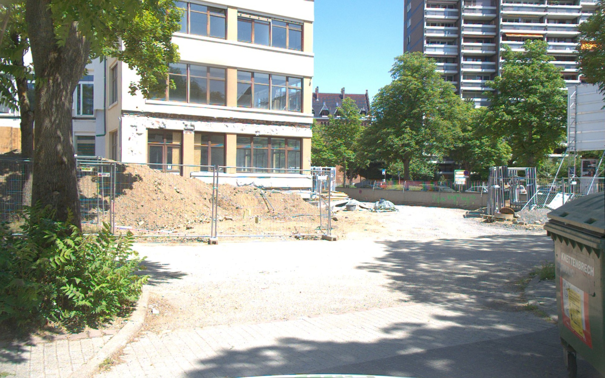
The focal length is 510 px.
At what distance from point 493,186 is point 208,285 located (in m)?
20.2

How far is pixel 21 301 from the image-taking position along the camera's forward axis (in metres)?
4.95

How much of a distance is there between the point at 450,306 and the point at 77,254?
468cm

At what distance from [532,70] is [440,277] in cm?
3033

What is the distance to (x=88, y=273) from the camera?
5.43m

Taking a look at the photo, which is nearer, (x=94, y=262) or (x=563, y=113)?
(x=94, y=262)

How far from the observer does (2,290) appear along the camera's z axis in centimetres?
428

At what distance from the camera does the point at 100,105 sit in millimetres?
35716

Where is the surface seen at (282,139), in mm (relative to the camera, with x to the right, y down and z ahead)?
(-1836, -3200, 37046)

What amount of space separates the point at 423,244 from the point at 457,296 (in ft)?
23.3

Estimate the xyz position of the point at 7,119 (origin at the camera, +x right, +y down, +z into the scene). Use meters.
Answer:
(-21.16, -4.44, 35.87)

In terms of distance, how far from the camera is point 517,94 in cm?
3495

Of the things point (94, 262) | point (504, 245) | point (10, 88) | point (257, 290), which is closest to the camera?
point (10, 88)

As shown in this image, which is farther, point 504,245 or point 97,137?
point 97,137

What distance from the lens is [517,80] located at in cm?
3548

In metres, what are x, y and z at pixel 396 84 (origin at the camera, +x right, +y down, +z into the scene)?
(7.80, -8.42, 44.37)

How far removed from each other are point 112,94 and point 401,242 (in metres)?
26.8

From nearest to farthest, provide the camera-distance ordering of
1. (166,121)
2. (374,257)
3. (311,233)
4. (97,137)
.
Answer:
1. (374,257)
2. (311,233)
3. (166,121)
4. (97,137)

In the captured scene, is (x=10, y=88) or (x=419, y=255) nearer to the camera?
(x=10, y=88)

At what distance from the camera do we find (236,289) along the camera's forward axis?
7770 mm

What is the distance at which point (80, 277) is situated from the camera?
214 inches

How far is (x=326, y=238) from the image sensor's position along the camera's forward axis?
1525cm

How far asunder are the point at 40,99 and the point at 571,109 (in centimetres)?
2937
